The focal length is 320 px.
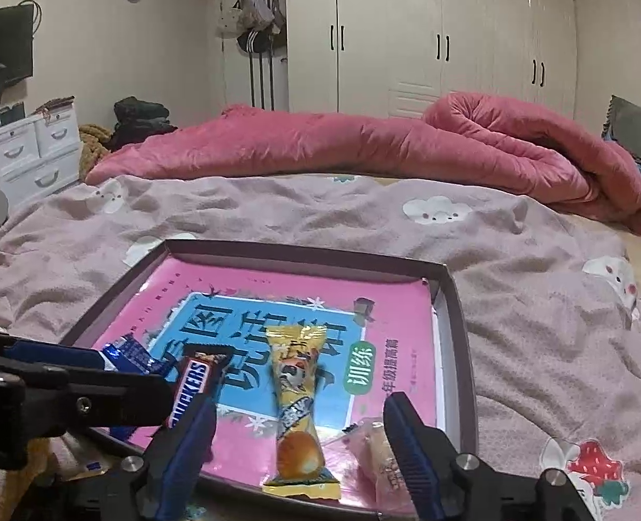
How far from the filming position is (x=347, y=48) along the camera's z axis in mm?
2135

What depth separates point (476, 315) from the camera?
257mm

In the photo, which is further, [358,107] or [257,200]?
[358,107]

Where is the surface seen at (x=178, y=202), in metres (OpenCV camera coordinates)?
(-0.210, -0.094, 0.449)

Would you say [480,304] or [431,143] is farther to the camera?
[431,143]

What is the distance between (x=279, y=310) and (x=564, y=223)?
1.719 ft

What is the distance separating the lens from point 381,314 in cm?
27.0

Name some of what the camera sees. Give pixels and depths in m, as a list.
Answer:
- yellow stick (298,409): 0.157 m
- pink quilt (359,151): 0.680 m
- tray (459,346): 0.213 m
- pastry (377,451): 0.130 m

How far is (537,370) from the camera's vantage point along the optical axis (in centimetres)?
20.0

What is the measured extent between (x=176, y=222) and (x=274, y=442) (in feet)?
1.082

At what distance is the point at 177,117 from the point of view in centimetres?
250.3

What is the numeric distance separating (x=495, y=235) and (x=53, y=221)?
707mm

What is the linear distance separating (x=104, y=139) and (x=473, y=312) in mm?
1941

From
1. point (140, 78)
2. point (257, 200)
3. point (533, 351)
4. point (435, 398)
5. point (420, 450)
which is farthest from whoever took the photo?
point (140, 78)

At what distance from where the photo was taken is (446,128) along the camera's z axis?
2.750 ft

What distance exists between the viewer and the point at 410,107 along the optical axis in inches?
89.74

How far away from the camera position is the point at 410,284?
0.299 m

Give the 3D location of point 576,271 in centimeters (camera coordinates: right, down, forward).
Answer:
(32.2, -0.3, 31.3)
